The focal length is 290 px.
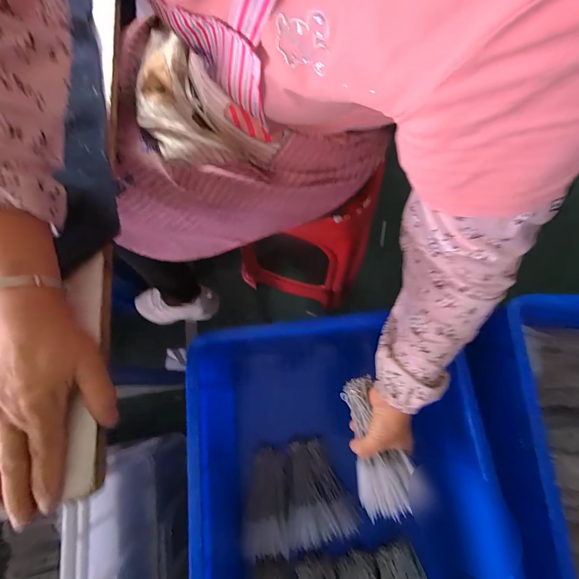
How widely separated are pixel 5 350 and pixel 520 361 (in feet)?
2.029

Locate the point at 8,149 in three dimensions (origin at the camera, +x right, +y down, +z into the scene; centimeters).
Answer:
(-20.5, -10.3, 21.5)

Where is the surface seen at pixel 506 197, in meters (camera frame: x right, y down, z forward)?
(0.147, -0.062, 0.199)

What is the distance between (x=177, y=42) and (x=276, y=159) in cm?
20.0

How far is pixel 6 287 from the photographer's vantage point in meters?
0.224

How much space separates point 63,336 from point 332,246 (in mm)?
491

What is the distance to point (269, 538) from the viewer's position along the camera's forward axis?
0.507m

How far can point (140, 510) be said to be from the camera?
54.8 cm

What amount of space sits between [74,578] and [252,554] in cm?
26.5

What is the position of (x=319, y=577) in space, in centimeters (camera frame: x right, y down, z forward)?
(5.2, 50.5, 51.4)

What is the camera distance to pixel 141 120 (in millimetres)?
399

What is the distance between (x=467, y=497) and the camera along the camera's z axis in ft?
1.423

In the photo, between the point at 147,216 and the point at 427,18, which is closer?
the point at 427,18

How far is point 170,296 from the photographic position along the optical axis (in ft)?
2.377

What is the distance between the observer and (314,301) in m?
0.931

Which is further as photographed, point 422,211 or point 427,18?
point 422,211

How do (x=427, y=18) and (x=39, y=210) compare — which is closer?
(x=427, y=18)

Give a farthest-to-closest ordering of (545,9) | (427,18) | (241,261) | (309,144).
1. (241,261)
2. (309,144)
3. (427,18)
4. (545,9)

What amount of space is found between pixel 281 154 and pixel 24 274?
0.291 m

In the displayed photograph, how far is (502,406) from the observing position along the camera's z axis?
473 millimetres

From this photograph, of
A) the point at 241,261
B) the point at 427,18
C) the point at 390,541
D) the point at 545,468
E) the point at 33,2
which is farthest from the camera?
the point at 241,261

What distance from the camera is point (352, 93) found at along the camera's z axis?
0.598 ft

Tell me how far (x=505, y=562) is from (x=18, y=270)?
23.80 inches
